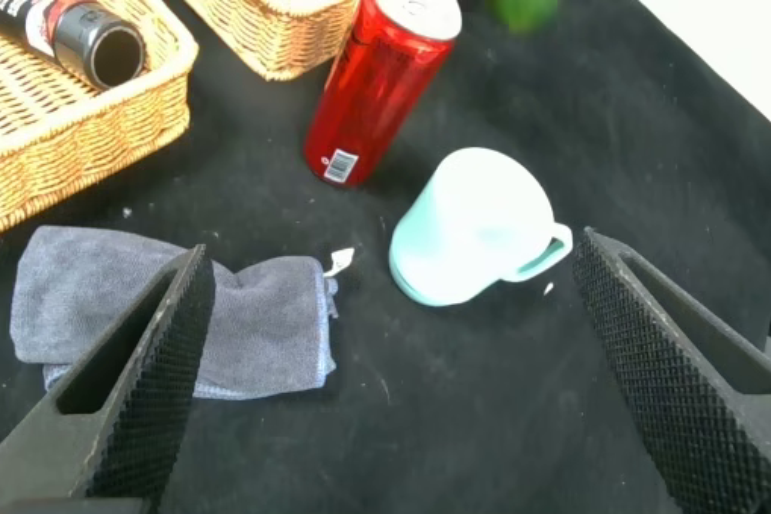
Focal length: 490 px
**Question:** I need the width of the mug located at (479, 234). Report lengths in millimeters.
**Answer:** Close to 73 millimeters.

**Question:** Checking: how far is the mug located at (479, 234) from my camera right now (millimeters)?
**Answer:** 285 millimeters.

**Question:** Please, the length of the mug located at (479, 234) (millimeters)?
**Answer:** I'd guess 112 millimeters.

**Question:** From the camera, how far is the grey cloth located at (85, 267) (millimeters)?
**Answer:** Depth: 242 millimeters.

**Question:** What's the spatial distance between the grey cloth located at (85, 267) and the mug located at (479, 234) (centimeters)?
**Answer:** About 21.2 centimeters apart.

